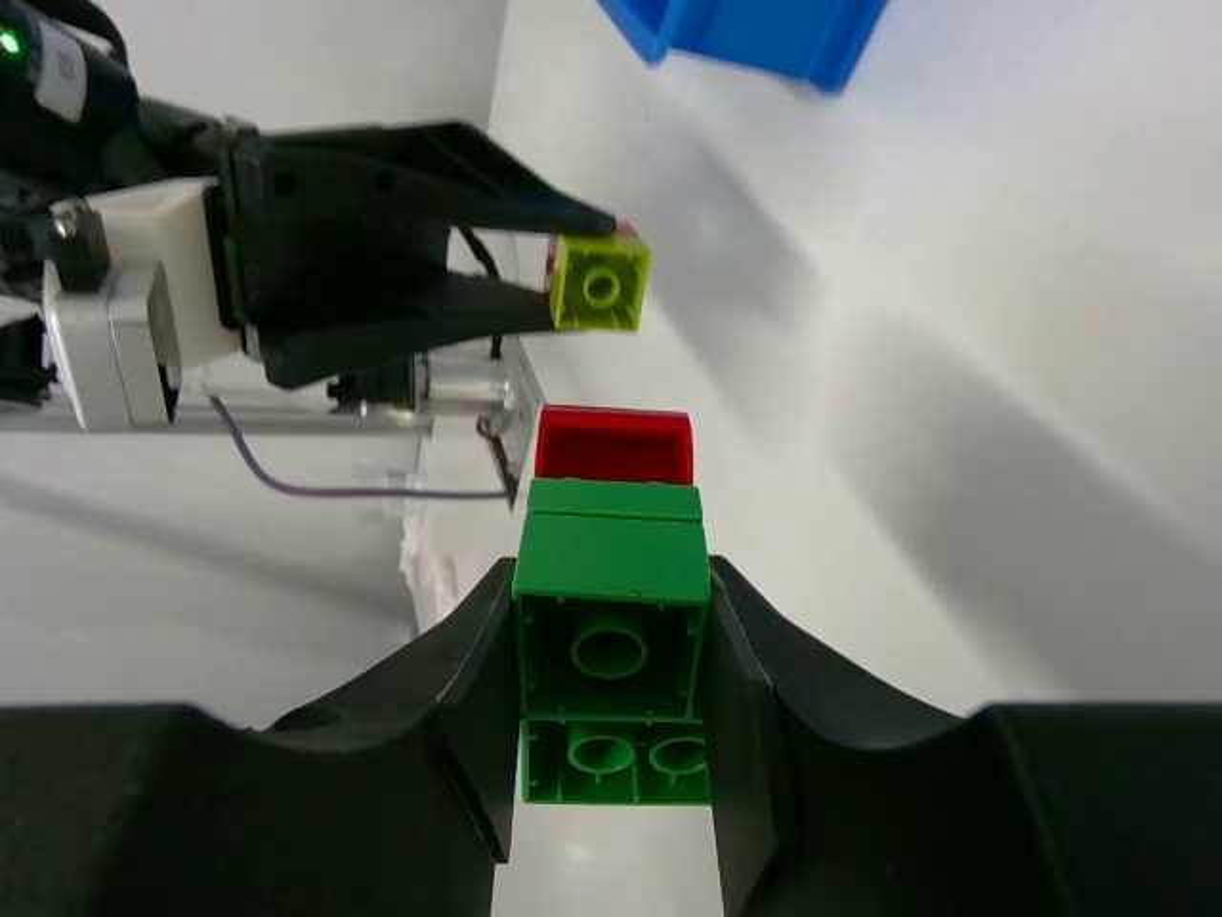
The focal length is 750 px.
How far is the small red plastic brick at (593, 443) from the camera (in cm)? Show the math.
Physical size ≈ 3.2 cm
Edges: (538, 440), (691, 450)
Size in pixels = √((691 - 538)² + (450 - 440)²) = 153 px
Depth = focal length × physical size / size in pixels = 750 × 3.2 / 153 = 15.7 cm
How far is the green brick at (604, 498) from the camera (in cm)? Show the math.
Physical size ≈ 3.1 cm
Edges: (530, 494), (700, 504)
Size in pixels = √((700 - 530)² + (504 - 494)²) = 170 px
Depth = focal length × physical size / size in pixels = 750 × 3.1 / 170 = 13.7 cm
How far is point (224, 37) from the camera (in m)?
0.752
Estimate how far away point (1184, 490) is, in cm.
18.9
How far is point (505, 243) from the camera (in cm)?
74.4
